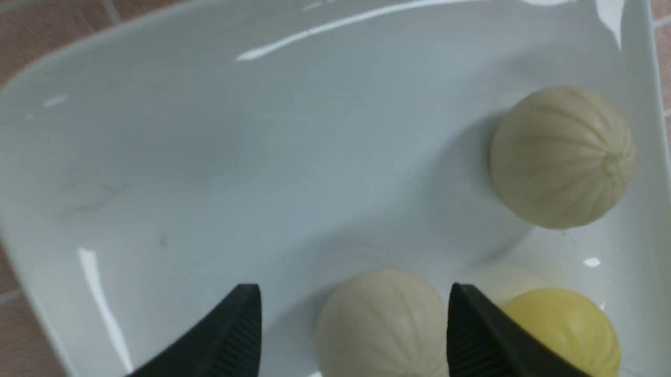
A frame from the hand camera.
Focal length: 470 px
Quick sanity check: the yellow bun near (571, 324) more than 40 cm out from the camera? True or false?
false

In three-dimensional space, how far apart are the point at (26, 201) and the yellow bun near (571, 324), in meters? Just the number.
0.187

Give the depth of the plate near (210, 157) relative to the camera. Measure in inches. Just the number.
6.4

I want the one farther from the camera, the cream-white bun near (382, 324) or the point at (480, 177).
point at (480, 177)

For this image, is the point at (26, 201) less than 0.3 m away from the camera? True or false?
true

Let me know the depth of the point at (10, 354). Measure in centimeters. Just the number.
16.5

